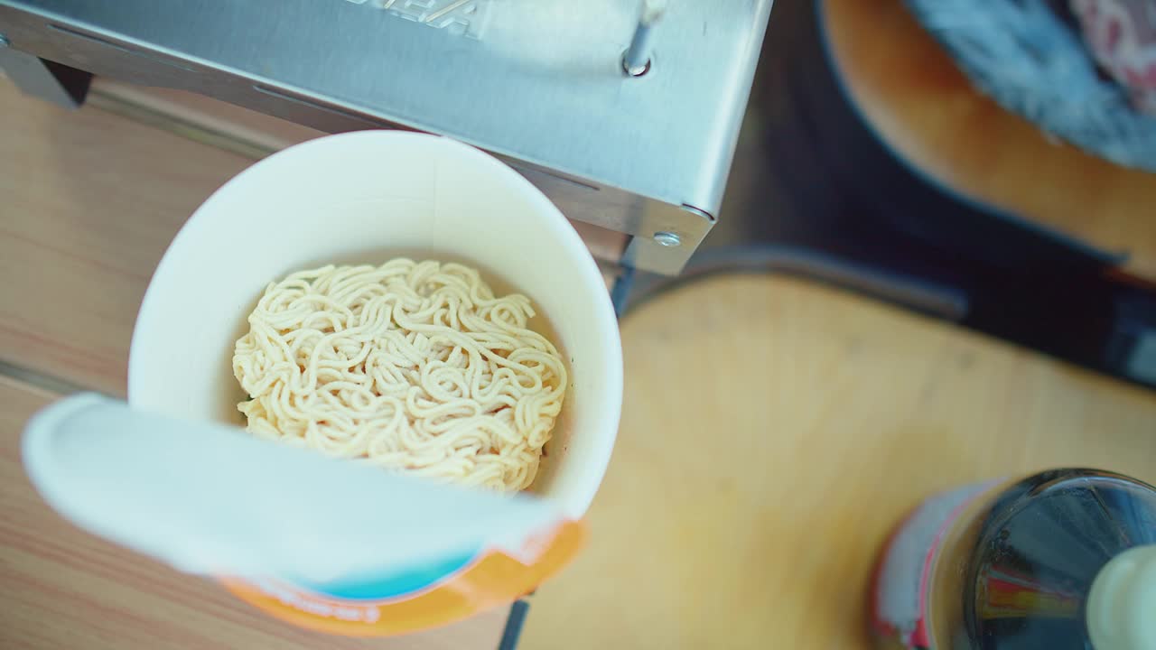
- the lid with orange print at column 292, row 519 estimated length: 0.091 metres
- depth at the lid with orange print at column 292, row 519: 0.160 metres
